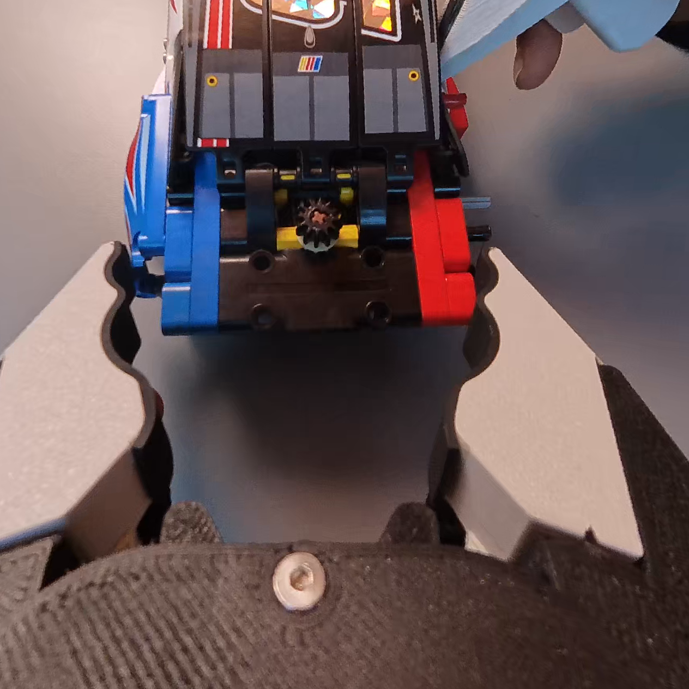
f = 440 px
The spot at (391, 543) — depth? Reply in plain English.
The spot at (391, 543) sits about 6.3 cm away.

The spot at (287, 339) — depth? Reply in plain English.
The spot at (287, 339) sits about 16.7 cm away.

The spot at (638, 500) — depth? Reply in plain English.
The spot at (638, 500) sits about 7.1 cm away.

